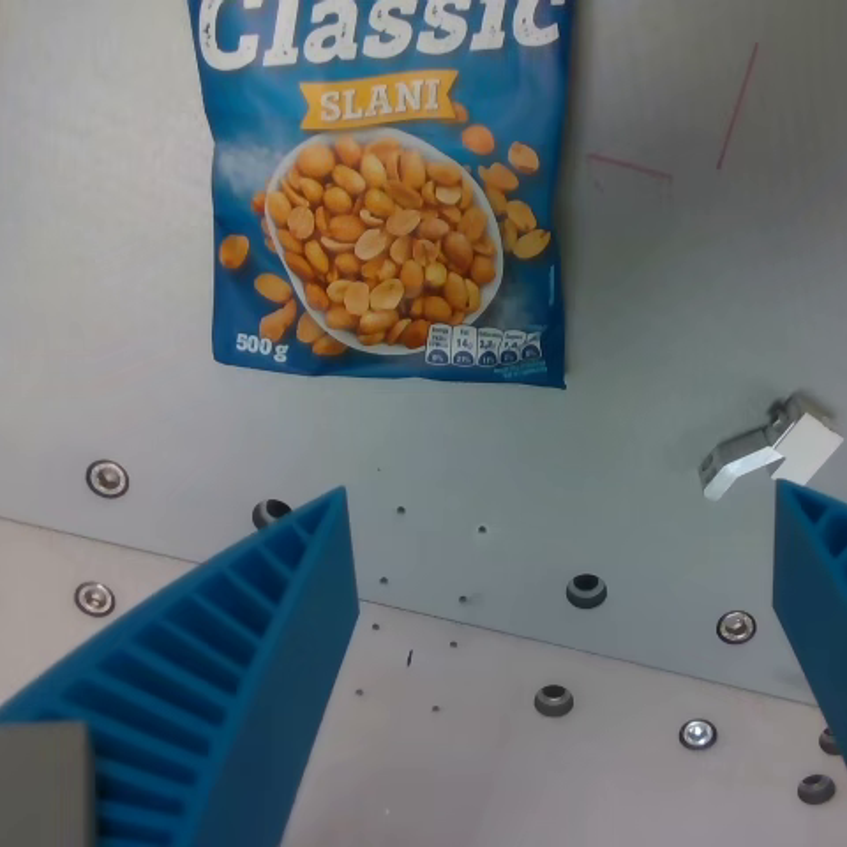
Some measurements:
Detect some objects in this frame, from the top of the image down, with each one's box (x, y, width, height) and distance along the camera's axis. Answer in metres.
blue peanut bag: [187, 0, 385, 388]; 0.371 m
small metal bracket: [699, 394, 144, 107]; 0.423 m

